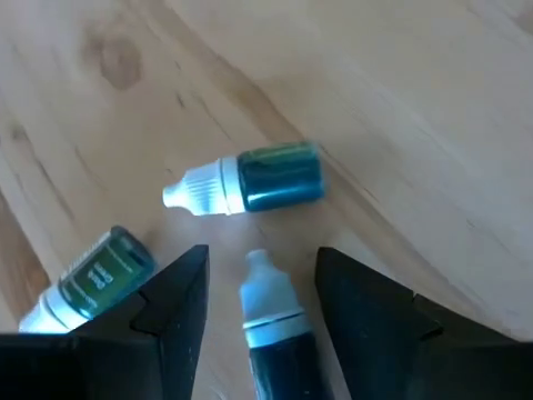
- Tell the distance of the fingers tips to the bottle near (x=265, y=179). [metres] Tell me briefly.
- From the end effector fingertips to the bottle near (x=265, y=179) it is 0.027 m.
